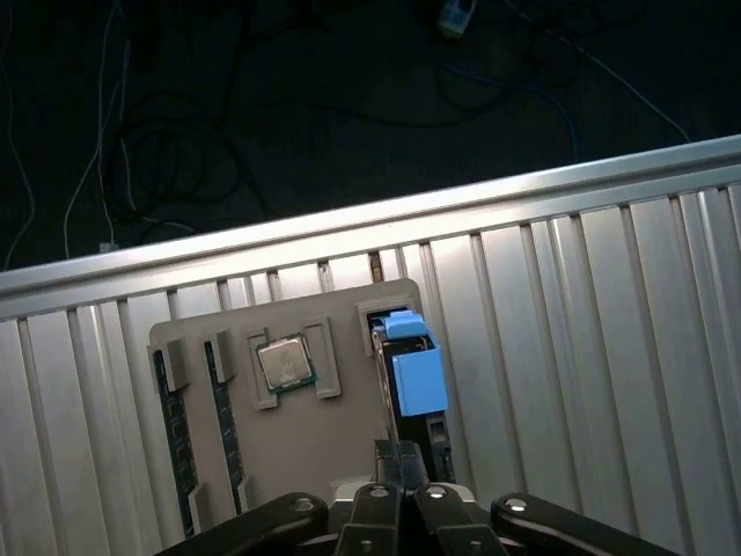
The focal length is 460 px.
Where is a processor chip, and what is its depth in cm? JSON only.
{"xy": [285, 361], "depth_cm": 33.3}
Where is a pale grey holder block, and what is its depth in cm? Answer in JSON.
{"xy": [313, 428], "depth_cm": 34.4}
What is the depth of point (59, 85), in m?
1.21
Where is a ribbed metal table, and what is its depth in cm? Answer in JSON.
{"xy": [601, 348], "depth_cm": 35.3}
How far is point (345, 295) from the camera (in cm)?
34.8
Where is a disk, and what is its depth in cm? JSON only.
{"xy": [416, 383], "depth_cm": 19.3}
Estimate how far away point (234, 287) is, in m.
0.35
